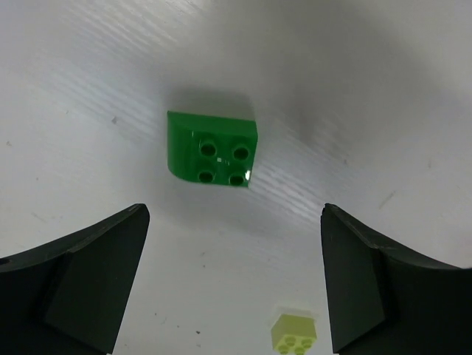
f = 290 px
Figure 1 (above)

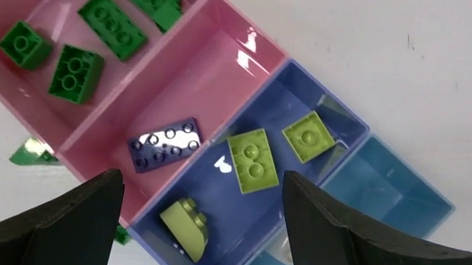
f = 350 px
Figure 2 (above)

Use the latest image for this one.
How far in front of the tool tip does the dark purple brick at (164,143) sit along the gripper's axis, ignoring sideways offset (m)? Ignoring sideways offset, the dark purple brick at (164,143) is ahead of the fingertips along the gripper's pointing direction by 0.108 m.
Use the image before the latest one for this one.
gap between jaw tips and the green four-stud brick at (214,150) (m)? The separation between the fingertips and the green four-stud brick at (214,150) measures 0.032 m.
